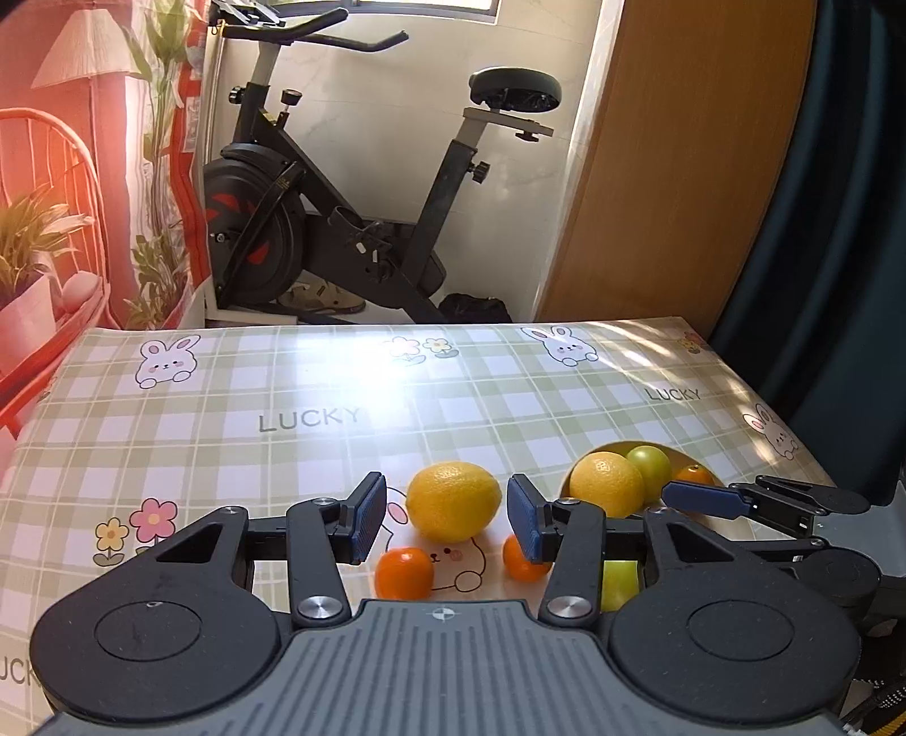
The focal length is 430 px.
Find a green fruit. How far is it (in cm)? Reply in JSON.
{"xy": [649, 461], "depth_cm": 30.2}
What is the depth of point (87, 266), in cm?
44.2
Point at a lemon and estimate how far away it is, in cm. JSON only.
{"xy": [451, 499], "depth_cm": 25.2}
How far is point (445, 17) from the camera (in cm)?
83.3
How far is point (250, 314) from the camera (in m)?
1.189
